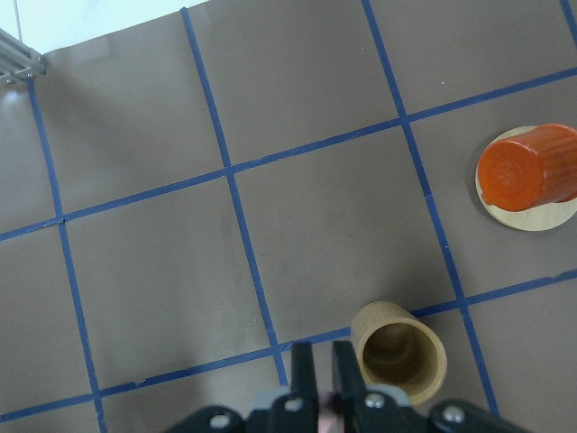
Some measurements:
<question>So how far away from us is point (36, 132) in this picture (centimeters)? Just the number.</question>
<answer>58.6</answer>
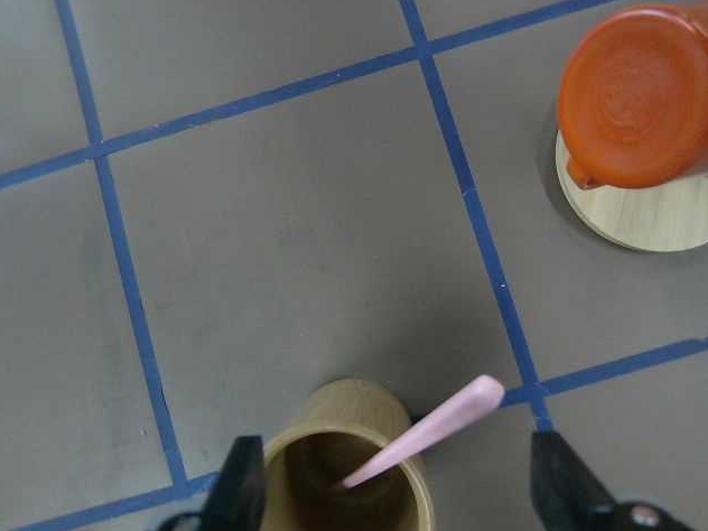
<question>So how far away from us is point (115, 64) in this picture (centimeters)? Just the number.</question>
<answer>37.0</answer>
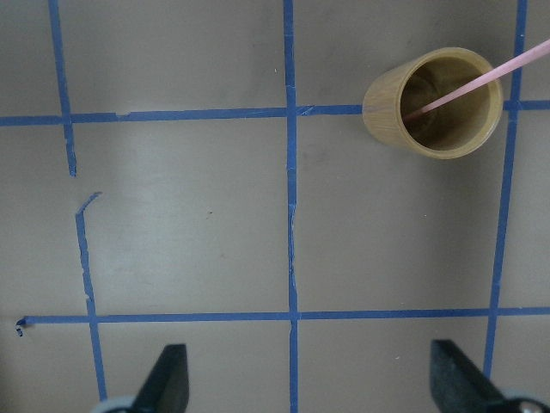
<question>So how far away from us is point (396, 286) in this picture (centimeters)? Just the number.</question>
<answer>47.3</answer>
